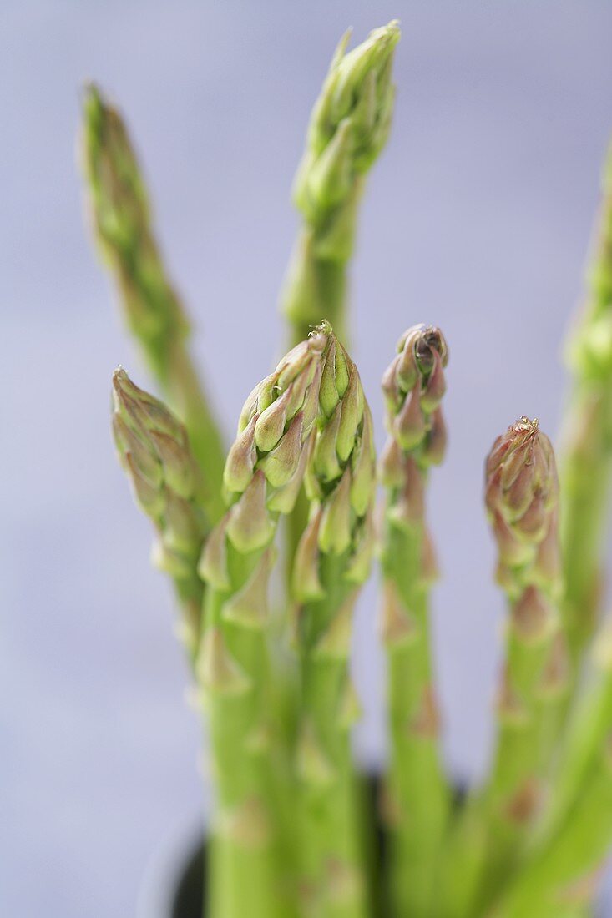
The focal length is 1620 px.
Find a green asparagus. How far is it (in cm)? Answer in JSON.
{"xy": [145, 280], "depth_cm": 27.1}
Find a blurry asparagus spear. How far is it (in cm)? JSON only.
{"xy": [526, 642], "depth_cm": 26.1}
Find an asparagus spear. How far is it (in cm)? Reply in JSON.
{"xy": [336, 190], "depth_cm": 24.4}
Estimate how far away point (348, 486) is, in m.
0.23
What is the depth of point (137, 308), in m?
0.27
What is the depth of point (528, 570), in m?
0.25
